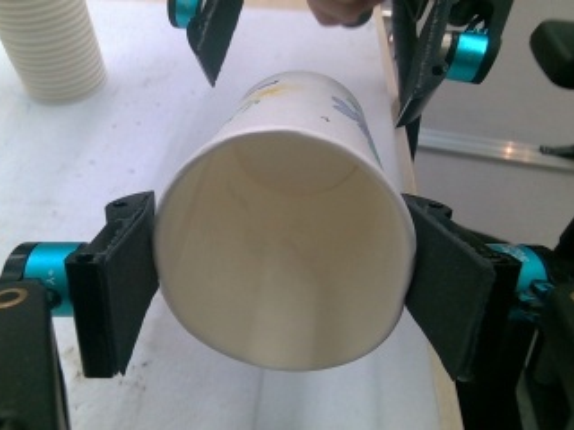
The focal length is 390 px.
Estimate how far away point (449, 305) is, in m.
0.077
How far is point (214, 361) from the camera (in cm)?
19.8
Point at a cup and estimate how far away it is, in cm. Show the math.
Pixel: (43, 27)
Opposite edges: (10, 56), (92, 31)
Apparent size = √((92 − 10)² + (56 − 31)²) = 86 px
Real size ≈ 6.7 cm
Distance from the camera = focal length × real size ÷ apparent size = 390 × 6.7 ÷ 86 = 30.4 cm
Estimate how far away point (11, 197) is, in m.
0.268
